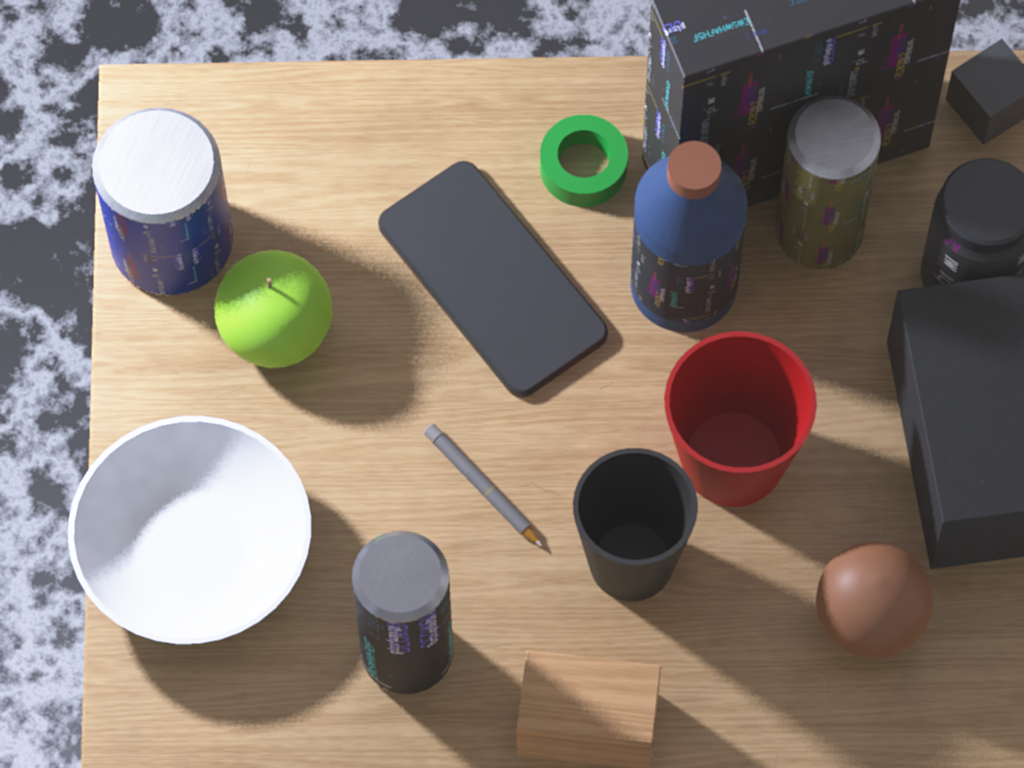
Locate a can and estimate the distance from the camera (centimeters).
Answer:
[163, 200], 227.2 centimeters

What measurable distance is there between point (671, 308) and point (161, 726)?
1.263ft

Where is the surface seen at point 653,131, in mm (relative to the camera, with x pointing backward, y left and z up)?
(-2336, -83, 149)

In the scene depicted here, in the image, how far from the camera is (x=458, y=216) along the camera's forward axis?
2.38 meters

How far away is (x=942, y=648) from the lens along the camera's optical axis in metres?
2.28

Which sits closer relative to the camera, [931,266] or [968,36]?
[931,266]

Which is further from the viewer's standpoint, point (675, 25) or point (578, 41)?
point (578, 41)

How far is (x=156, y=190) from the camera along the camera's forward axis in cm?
227.4

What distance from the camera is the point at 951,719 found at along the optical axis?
226.6 centimetres

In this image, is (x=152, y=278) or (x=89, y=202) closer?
(x=152, y=278)

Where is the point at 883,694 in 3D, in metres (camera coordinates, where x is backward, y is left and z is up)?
(-2.272, -0.213, -0.178)

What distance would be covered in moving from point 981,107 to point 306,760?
0.56 m

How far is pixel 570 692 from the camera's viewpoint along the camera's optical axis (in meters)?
2.22

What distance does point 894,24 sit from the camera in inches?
87.76

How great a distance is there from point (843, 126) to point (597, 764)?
1.278 ft

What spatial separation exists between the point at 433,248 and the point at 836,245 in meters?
0.24

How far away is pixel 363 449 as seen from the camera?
7.647ft

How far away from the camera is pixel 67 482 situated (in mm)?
3303
